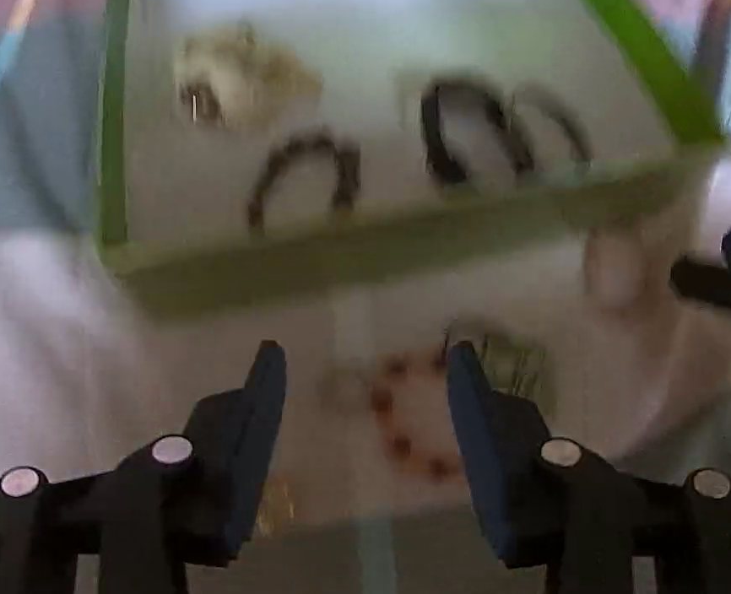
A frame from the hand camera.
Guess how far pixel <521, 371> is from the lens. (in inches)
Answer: It's about 9.0 in away.
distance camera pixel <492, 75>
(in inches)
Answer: 11.1 in or so.
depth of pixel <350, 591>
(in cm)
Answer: I'd estimate 18.8 cm.
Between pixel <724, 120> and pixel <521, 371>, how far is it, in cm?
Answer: About 26.4 cm, straight-line.
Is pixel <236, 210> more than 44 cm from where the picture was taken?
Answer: No.
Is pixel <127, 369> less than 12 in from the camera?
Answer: Yes.
